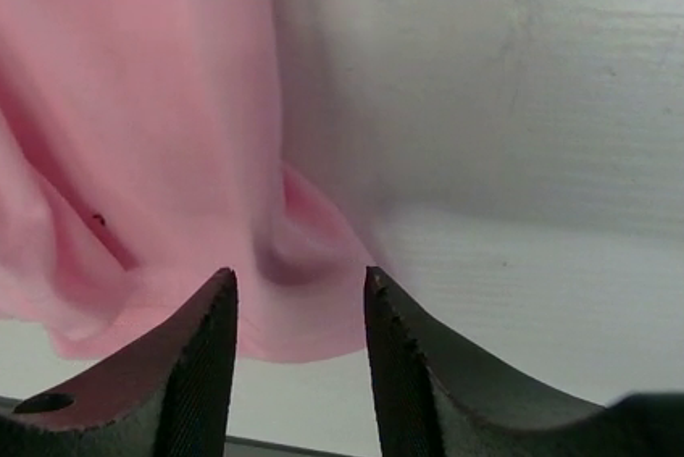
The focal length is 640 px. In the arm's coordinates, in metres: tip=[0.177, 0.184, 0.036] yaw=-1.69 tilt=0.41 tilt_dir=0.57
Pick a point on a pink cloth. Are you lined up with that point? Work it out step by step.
Pink cloth: at (31, 105)
Spot straight below the gripper: (328, 212)
Offset right in the picture ≈ -0.082 m
Offset up in the picture ≈ 0.023 m
Picture right, in the arm's axes = (cos(yaw), sin(yaw)) = (cos(-1.69), sin(-1.69)) = (-0.119, -0.993)
Picture up, in the arm's axes = (-sin(yaw), cos(yaw)) = (0.993, -0.119)
Move = offset right · picture right + offset up · picture up = -0.082 · (-0.119, -0.993) + 0.023 · (0.993, -0.119) = (0.033, 0.079) m
Goal = tip + move = (0.177, 0.184) + (0.033, 0.079) = (0.210, 0.263) m
Distance to move = √(0.033² + 0.079²) = 0.086 m
Lined up (within 0.02 m)? 0.086 ≥ 0.02, so no
